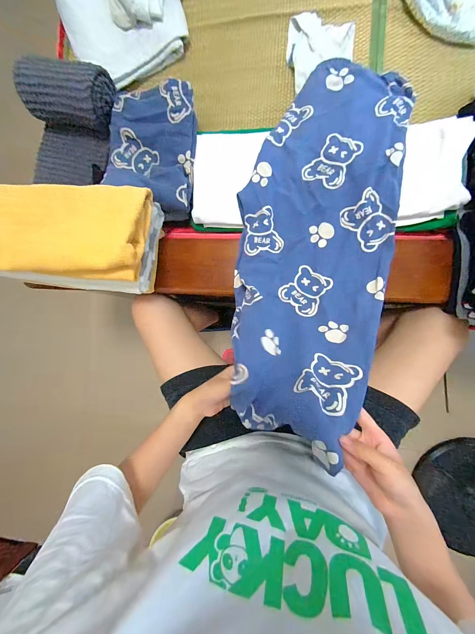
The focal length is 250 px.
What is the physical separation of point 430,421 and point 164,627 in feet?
3.637

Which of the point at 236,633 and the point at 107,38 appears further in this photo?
the point at 107,38

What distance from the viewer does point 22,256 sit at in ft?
1.457

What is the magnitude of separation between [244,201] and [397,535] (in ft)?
1.832

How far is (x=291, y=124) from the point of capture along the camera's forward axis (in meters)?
0.484

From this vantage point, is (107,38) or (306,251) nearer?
(306,251)

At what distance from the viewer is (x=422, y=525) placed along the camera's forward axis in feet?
0.923

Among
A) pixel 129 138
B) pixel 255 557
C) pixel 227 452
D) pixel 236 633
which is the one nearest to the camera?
pixel 236 633

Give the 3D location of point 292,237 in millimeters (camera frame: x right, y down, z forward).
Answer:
(111, -159, 499)

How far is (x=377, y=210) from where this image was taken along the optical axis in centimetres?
45.5

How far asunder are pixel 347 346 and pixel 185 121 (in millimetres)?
521

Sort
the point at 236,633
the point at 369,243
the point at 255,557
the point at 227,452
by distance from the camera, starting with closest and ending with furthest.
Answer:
the point at 236,633 → the point at 255,557 → the point at 227,452 → the point at 369,243

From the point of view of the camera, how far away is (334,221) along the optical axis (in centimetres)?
48.1

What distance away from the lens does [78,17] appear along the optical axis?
0.549m

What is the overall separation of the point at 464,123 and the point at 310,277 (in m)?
0.375

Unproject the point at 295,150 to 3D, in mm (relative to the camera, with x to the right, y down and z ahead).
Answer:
(113, -322, 483)

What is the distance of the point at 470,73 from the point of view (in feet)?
1.593

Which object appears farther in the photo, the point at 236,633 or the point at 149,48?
the point at 149,48

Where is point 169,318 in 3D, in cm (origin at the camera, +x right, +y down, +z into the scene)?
(-15.2, 0.2, 55.9)

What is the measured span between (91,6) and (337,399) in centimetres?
93.4

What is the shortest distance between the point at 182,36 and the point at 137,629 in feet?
3.043

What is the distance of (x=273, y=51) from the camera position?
21.98 inches

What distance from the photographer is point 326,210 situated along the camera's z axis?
1.588ft
